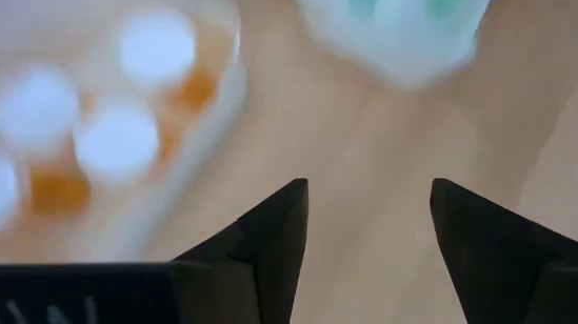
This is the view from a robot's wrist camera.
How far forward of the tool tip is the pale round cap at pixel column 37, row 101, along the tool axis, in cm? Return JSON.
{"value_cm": 9.2}
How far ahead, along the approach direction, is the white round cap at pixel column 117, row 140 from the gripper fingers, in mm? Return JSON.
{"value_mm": 87}
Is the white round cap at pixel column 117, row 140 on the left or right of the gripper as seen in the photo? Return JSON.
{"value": "left"}
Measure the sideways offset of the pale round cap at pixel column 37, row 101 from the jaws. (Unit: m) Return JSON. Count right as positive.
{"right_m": -0.183}
